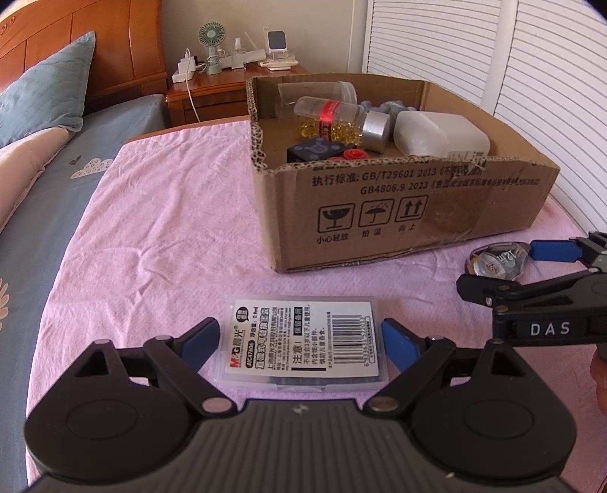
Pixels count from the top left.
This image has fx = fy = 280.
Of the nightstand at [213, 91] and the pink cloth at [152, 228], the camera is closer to the pink cloth.
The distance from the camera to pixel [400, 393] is 63 millimetres.
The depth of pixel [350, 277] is 181 millimetres.
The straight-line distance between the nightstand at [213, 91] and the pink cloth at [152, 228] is 700 millimetres.
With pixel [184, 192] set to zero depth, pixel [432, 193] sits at -92 millimetres.
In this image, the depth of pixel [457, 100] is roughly 274 millimetres.
